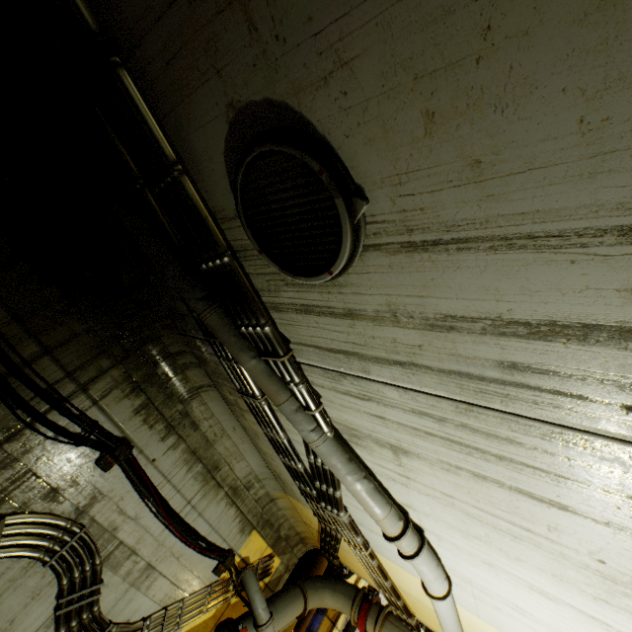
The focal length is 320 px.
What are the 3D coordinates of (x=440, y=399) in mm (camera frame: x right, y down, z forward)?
(766, 511, 1937)

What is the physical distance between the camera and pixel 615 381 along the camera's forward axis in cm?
127

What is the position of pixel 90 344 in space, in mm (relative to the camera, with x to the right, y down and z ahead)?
(-2665, 332, 3732)

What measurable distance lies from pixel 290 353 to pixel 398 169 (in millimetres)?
1638

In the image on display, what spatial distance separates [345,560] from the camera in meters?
6.23

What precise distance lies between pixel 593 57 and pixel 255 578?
717 centimetres

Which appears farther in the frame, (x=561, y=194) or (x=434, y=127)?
(x=434, y=127)

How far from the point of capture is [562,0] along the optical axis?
81cm

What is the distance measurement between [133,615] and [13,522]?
235 centimetres

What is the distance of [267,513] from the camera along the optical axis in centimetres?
611

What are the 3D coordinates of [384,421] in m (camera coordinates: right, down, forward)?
(0.53, 0.82, 2.45)

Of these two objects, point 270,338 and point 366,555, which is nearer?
point 270,338

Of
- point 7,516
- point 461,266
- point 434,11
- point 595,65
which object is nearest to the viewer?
point 595,65

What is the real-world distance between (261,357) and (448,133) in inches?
83.2

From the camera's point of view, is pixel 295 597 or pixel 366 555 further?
pixel 295 597

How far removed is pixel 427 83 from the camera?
3.52ft

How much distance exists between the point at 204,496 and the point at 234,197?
16.3ft

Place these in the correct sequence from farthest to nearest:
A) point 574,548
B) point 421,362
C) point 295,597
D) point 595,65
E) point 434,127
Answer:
point 295,597 → point 574,548 → point 421,362 → point 434,127 → point 595,65

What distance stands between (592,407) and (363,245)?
4.12 feet

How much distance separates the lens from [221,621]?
16.8ft

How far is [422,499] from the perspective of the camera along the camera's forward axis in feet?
9.30

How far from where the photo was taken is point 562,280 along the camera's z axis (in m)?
1.18

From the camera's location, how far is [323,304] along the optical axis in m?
2.07
